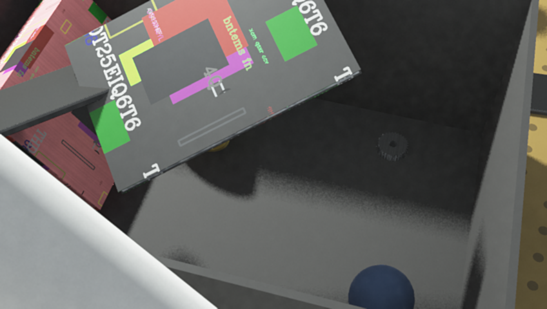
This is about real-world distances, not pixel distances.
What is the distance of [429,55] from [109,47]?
36.1cm

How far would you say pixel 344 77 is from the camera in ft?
2.173

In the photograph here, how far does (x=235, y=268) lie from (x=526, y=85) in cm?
35.4

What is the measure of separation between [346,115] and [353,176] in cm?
9.6

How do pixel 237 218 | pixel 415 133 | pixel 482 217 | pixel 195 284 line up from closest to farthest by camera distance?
pixel 195 284
pixel 482 217
pixel 237 218
pixel 415 133

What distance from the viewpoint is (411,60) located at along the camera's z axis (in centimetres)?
85.9

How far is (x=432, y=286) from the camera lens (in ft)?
2.592

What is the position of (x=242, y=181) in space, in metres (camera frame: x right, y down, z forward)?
(-0.037, 0.032, 0.872)

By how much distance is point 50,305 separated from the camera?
7.98 inches

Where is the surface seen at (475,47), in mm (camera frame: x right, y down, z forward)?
(224, -119, 820)

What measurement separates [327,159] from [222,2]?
263mm

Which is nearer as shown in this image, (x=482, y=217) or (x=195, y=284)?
(x=195, y=284)

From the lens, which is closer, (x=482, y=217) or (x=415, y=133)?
(x=482, y=217)

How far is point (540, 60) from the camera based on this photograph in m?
1.008

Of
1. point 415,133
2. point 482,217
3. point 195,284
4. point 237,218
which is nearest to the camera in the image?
point 195,284

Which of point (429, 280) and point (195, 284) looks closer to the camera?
point (195, 284)

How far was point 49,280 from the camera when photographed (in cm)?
20.3

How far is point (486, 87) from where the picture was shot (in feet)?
2.824

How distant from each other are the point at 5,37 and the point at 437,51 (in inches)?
20.31

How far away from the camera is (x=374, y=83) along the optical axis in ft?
2.969

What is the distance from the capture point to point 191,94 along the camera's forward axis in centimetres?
69.3

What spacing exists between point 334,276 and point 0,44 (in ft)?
1.587

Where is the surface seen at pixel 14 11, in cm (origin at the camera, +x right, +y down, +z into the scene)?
(-31.7, -17.5, 90.2)
